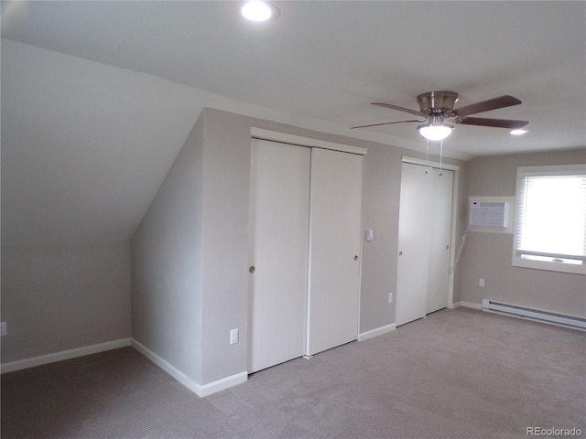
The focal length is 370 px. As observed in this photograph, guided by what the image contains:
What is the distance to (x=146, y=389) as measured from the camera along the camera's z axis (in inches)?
113

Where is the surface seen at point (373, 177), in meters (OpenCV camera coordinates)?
(0.88, -0.46, 4.01)

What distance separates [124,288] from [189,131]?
1.89m

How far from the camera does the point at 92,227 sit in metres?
3.30

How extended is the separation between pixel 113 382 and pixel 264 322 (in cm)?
129

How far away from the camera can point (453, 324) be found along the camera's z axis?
15.3ft

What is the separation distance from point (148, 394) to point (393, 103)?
9.49 ft

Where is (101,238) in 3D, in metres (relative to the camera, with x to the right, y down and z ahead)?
(-1.82, 0.18, 3.48)

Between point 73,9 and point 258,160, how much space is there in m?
1.71

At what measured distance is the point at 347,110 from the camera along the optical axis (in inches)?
118

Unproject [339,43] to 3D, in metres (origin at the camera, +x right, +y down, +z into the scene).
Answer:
(0.22, -0.85, 1.78)

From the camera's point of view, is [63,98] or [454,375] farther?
[454,375]

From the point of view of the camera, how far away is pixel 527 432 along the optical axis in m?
2.43

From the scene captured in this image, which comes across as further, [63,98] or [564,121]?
[564,121]

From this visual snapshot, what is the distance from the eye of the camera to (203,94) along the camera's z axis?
2.62 meters

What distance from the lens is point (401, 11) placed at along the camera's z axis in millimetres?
1464

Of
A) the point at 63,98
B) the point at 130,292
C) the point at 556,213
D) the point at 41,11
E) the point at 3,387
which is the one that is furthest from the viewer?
the point at 556,213

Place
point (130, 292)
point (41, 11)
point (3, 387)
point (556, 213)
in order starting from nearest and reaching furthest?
point (41, 11), point (3, 387), point (130, 292), point (556, 213)

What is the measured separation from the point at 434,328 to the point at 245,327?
102 inches

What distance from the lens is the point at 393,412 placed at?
8.57 ft

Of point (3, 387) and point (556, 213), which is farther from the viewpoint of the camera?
point (556, 213)

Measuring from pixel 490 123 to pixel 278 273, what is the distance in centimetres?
201

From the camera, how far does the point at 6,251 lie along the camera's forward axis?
3074 mm
